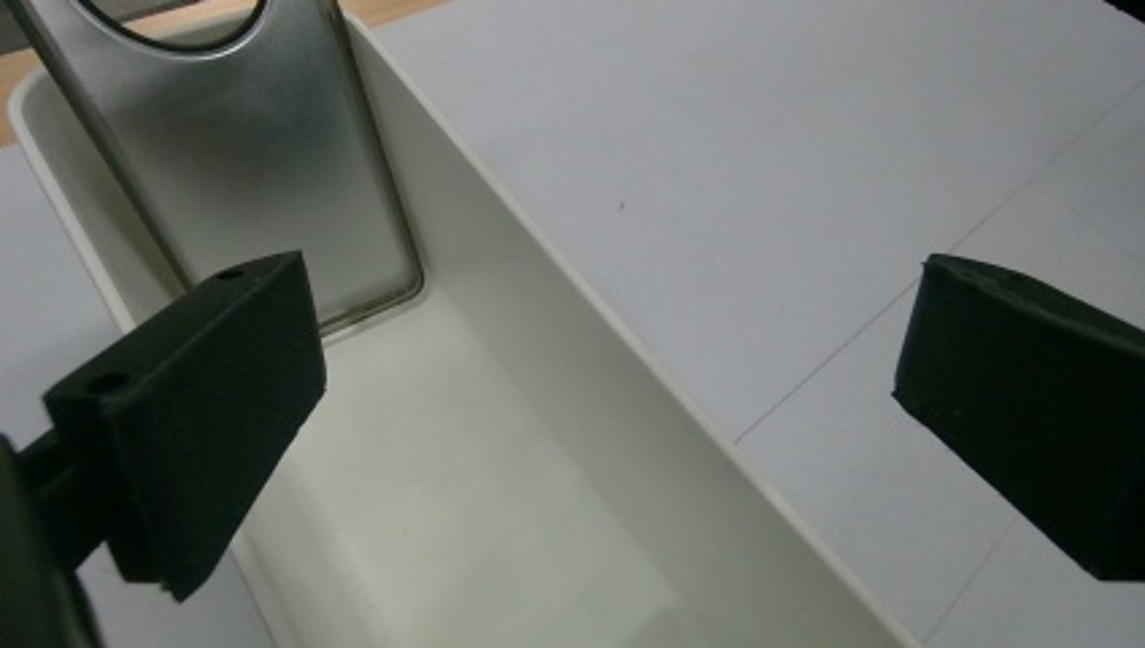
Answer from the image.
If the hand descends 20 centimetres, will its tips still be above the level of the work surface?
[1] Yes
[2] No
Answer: 2
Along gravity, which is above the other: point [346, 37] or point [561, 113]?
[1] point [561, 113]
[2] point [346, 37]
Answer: 2
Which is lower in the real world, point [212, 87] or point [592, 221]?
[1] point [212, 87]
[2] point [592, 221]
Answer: 2
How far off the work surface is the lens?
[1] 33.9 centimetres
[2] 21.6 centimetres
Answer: 2
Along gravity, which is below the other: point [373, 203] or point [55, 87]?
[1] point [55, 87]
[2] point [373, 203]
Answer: 2
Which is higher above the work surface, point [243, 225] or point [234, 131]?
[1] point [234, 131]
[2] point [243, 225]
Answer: 1
